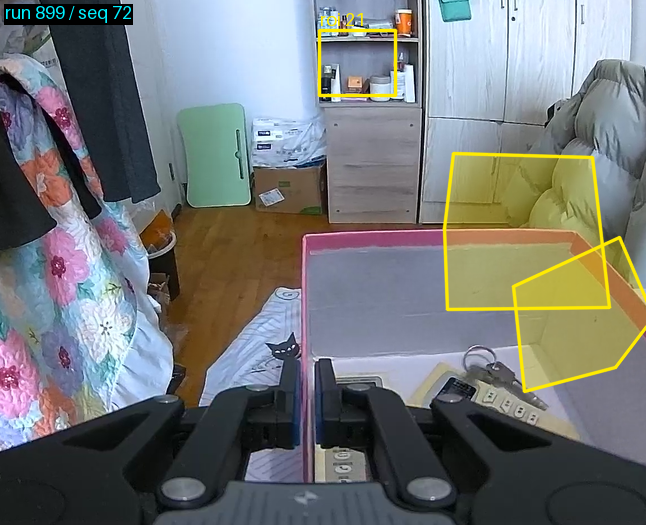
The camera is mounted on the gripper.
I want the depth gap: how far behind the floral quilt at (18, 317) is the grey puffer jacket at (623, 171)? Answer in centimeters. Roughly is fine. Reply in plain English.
The extra depth of the grey puffer jacket at (623, 171) over the floral quilt at (18, 317) is 18 cm.
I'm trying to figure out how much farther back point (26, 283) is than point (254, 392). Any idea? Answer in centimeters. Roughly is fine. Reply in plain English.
The additional distance from the camera to point (26, 283), beyond point (254, 392), is 59 cm.
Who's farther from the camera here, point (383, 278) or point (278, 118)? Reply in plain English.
Of point (383, 278) and point (278, 118), the one with the larger depth is point (278, 118).
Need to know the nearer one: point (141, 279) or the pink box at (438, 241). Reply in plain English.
Looking at point (141, 279) and the pink box at (438, 241), the camera sits closer to the pink box at (438, 241).
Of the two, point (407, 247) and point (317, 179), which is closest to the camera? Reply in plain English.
Point (407, 247) and point (317, 179) differ in depth, and the closer of them is point (407, 247).
